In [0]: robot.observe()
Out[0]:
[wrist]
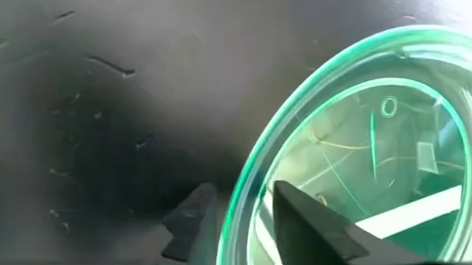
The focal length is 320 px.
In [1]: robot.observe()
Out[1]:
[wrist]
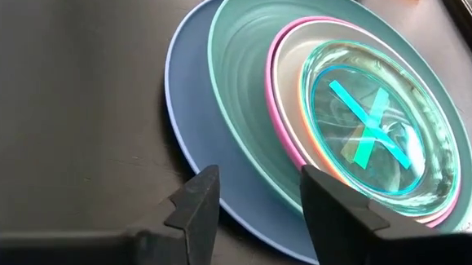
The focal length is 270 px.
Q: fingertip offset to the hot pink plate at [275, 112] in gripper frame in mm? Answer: 16 millimetres to the right, 10 millimetres up, 69 millimetres forward
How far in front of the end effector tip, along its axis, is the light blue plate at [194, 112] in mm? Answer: 83 millimetres
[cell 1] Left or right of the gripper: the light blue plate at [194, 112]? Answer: left
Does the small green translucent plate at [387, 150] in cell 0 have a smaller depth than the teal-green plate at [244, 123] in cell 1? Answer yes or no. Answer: yes
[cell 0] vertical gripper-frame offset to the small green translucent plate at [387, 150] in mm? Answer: 11 millimetres up
